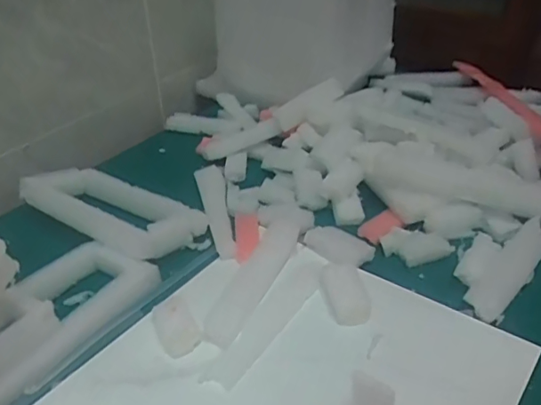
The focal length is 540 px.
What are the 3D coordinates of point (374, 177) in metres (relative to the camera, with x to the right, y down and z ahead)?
(0.122, -0.030, 0.639)

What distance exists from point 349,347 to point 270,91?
0.538 metres

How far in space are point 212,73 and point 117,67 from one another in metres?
0.150

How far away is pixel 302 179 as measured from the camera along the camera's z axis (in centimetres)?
63.6

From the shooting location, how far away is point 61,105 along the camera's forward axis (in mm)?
736

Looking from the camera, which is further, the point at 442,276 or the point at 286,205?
the point at 286,205

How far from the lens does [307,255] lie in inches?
21.92

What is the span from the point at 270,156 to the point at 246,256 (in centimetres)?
19.6

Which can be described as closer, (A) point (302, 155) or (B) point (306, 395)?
(B) point (306, 395)

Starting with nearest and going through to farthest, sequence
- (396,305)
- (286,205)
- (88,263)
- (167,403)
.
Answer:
(167,403), (396,305), (88,263), (286,205)

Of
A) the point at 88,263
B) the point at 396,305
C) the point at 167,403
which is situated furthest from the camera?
the point at 88,263

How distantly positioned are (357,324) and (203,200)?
0.248 metres

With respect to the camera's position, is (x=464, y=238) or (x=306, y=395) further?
(x=464, y=238)

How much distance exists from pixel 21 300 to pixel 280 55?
1.749 ft

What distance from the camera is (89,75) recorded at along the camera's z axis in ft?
2.511

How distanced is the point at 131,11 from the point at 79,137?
0.648 ft

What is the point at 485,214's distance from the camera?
1.893 feet

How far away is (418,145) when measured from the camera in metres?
0.626

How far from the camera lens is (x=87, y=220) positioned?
1.865 ft

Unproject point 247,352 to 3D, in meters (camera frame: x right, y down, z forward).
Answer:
(-0.019, 0.126, 0.456)

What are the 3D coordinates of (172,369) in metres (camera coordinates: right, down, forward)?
(-0.081, 0.137, 0.446)

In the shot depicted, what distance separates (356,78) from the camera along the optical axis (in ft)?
2.837

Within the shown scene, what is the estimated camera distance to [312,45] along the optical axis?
2.560 feet
